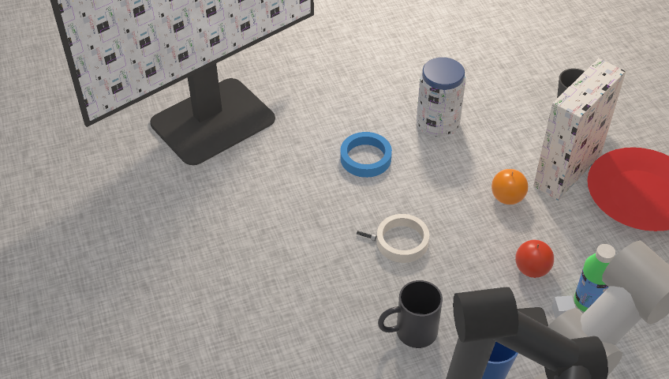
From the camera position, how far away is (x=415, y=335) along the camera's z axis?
1.61m

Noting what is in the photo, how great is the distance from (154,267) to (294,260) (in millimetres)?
255

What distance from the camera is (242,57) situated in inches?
83.97

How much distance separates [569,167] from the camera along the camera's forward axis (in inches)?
70.88

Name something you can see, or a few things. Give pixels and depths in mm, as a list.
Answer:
- cube [562, 305]: 1661 mm
- box [578, 128]: 1713 mm

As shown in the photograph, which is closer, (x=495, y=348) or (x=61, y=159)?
(x=495, y=348)

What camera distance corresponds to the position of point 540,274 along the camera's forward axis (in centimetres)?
170.5

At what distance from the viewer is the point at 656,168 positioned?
1.90 metres

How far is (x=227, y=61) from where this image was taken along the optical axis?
2.12 meters

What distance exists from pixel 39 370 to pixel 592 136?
1075mm

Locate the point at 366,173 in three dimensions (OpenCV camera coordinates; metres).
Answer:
(0.062, -0.032, 1.888)

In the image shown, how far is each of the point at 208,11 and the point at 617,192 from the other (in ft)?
2.80

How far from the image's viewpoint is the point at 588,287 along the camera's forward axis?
5.376 ft

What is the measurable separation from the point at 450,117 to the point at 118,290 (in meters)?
0.72

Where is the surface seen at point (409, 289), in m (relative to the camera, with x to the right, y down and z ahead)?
(0.127, 0.168, 1.622)

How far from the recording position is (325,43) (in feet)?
7.10

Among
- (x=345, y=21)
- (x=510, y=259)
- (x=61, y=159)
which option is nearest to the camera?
(x=510, y=259)

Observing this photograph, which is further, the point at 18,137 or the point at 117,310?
the point at 18,137
